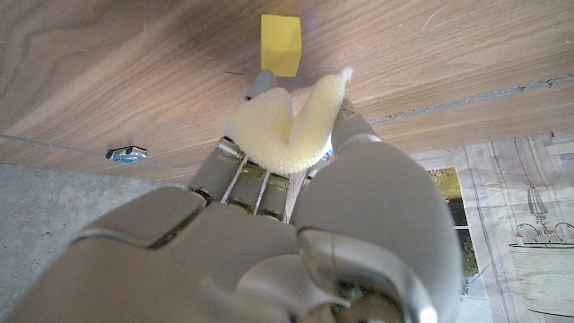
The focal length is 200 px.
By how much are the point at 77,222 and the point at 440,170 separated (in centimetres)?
91.4

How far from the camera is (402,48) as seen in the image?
0.546 feet

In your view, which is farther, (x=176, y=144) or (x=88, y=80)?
(x=176, y=144)

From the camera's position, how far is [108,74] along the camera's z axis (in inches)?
7.13

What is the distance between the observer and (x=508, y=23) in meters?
0.15

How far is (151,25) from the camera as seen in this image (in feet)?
0.45

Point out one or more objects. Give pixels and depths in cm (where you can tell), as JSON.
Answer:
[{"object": "small yellow block", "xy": [280, 44]}, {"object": "little blue toy car", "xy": [127, 153], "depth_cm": 35.8}, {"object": "pale yellow sponge", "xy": [286, 126]}]

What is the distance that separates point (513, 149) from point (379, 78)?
44.1 cm

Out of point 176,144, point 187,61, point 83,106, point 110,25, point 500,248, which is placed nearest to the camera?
point 110,25

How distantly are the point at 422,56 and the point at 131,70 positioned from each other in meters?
0.26

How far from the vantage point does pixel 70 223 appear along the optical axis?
50.2 cm

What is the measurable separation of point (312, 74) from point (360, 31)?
0.05m

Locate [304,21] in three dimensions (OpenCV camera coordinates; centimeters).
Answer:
(1.0, -9.5, 13.9)

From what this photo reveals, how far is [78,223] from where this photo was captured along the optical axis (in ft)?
1.69

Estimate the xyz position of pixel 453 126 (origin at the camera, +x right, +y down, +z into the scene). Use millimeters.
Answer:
(278, -67, 341)

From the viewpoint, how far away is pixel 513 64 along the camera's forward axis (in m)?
0.19

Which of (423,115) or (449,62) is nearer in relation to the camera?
(449,62)

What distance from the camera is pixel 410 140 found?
405 mm
